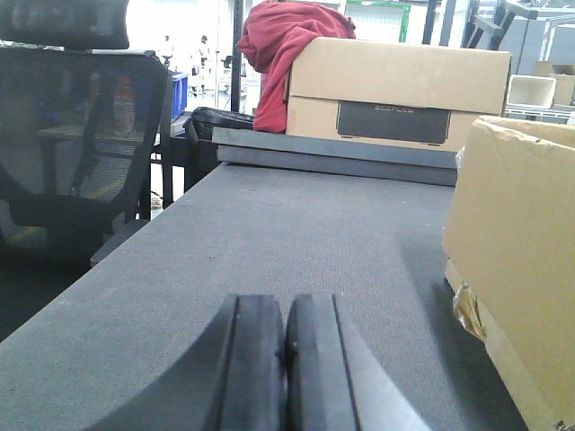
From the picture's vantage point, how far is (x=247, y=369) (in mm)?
75

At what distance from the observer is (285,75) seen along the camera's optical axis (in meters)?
0.975

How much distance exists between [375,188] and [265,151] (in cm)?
25.8

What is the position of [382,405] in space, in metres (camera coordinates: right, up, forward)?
(0.016, -0.032, 0.067)

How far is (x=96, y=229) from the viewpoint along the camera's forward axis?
3.653 ft

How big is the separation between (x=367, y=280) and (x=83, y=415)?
0.327 metres

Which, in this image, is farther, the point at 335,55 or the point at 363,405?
the point at 335,55

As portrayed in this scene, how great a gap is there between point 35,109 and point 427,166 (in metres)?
0.932

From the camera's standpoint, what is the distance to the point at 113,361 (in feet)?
1.139

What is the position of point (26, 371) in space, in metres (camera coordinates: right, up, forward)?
(-0.185, -0.130, 0.329)

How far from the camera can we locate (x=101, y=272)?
486mm

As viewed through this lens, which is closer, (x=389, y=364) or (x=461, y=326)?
(x=389, y=364)

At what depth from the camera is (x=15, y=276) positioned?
1073 millimetres

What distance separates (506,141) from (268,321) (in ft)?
1.191

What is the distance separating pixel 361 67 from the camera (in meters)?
0.961

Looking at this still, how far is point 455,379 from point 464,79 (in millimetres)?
761

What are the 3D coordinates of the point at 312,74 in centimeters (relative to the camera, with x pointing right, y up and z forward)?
(7.7, 26.4, 96.6)

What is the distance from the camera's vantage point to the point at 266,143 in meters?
0.994

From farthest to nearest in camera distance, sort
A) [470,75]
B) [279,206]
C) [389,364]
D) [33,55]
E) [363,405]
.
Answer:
[33,55] > [470,75] > [279,206] > [389,364] > [363,405]

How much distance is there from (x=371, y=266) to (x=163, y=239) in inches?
10.69

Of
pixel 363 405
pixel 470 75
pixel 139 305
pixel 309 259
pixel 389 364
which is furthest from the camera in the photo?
pixel 470 75

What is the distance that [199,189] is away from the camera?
0.824 meters

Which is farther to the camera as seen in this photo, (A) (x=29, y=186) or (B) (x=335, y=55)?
(A) (x=29, y=186)
